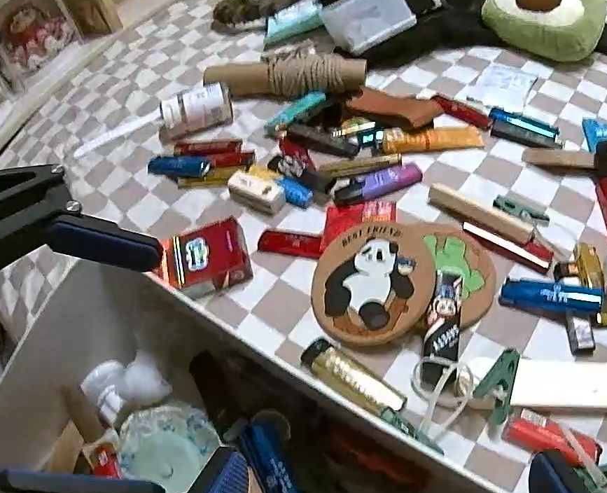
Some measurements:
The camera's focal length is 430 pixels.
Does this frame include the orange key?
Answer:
No
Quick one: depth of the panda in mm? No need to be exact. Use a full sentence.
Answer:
The scene depth at the panda is 314 mm.
